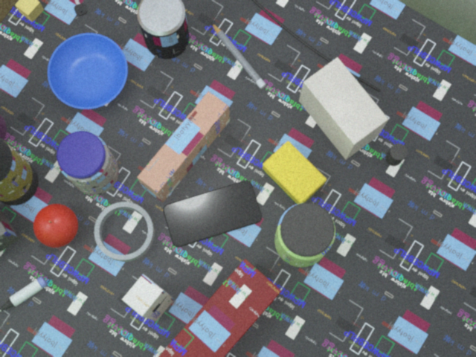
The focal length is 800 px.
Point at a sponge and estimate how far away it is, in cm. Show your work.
Location: (294, 173)
Edges: (273, 153), (313, 194)
Apparent size = √((313 − 273)² + (194 − 153)²) = 57 px
Actual size ≈ 9.0 cm
Distance = focal length × actual size / apparent size = 800 × 9.0 / 57 = 126.3 cm
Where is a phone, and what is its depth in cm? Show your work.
Location: (212, 213)
Edges: (167, 227), (256, 200)
Apparent size = √((256 − 167)² + (227 − 200)²) = 93 px
Actual size ≈ 14.7 cm
Distance = focal length × actual size / apparent size = 800 × 14.7 / 93 = 126.5 cm
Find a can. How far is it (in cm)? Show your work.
Location: (163, 27)
Edges: (142, 32), (187, 24)
Apparent size = √((187 − 142)² + (32 − 24)²) = 46 px
Actual size ≈ 7.0 cm
Distance = focal length × actual size / apparent size = 800 × 7.0 / 46 = 121.7 cm
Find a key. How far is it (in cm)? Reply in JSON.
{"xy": [79, 8], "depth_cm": 134.2}
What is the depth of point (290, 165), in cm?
125.0
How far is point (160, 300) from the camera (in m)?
1.102
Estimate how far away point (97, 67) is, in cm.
132.0
